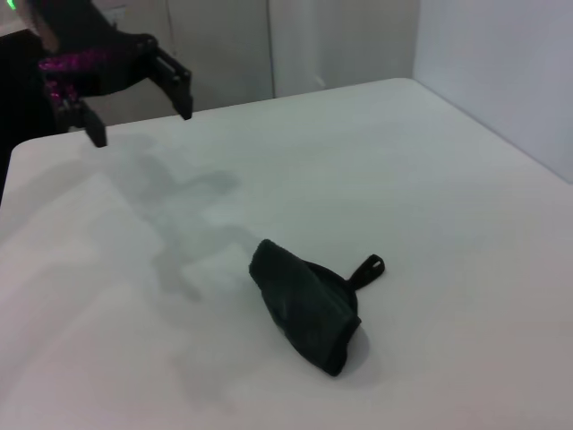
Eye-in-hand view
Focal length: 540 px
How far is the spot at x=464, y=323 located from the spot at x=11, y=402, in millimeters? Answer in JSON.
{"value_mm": 342}
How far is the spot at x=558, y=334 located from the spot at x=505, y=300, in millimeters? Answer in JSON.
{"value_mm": 48}
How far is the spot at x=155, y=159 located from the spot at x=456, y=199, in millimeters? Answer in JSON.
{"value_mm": 357}
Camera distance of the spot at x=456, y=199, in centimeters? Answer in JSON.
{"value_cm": 58.1}
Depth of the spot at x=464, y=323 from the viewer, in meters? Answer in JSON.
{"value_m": 0.436}
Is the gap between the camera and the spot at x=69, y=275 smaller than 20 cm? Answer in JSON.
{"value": false}
